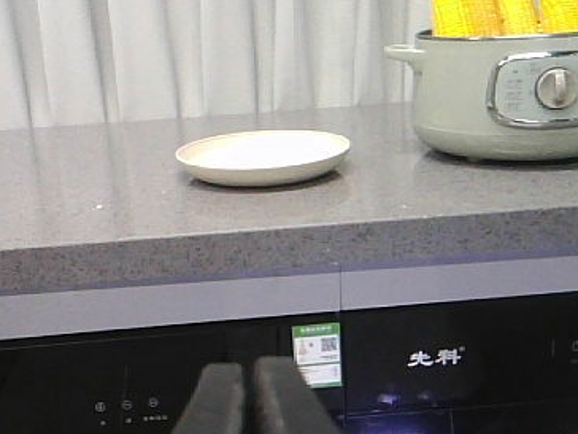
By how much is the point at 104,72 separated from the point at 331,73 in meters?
0.371

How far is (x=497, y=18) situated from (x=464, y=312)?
393mm

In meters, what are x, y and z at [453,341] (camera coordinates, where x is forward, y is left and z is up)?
(0.753, -0.155, -0.117)

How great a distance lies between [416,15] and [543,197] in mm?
621

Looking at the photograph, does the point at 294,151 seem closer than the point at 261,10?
Yes

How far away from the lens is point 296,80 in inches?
50.46

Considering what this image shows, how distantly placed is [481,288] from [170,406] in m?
0.306

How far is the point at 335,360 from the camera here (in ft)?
2.442

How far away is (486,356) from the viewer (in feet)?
2.497

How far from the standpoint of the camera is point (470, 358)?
2.492ft

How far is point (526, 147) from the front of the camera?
81.3 centimetres

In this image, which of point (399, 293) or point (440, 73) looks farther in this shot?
point (440, 73)

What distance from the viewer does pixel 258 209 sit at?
745 millimetres

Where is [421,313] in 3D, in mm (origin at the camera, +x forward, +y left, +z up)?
(744, -124, -91)

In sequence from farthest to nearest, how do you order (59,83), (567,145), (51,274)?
1. (59,83)
2. (567,145)
3. (51,274)

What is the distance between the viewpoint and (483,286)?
73.0 cm

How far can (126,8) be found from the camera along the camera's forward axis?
122.3cm

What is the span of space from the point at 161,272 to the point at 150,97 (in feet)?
2.115

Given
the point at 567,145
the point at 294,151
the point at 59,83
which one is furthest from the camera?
the point at 59,83

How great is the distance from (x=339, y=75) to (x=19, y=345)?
769 mm

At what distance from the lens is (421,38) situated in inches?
34.58

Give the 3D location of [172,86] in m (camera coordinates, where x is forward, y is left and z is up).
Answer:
(1.275, 0.191, 0.213)
